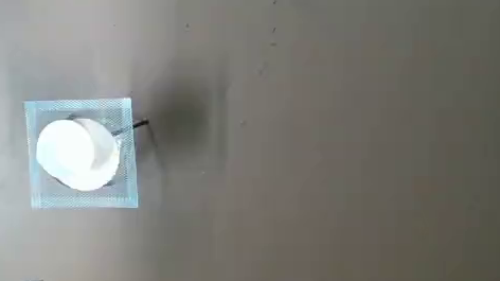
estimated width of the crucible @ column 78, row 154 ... 9.1 centimeters
